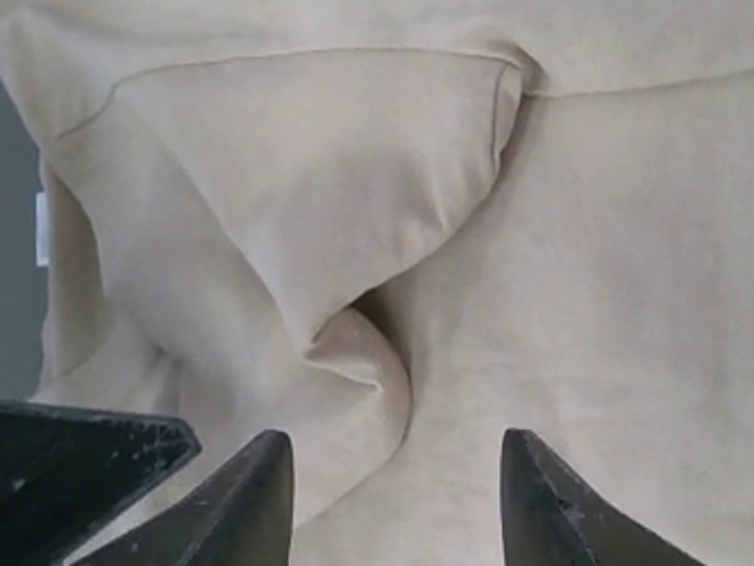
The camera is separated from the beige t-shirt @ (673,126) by 0.20 m.
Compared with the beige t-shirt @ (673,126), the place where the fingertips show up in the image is lower.
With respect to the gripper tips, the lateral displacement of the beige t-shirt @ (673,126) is 0.06 m to the right.
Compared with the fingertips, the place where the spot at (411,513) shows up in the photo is lower.
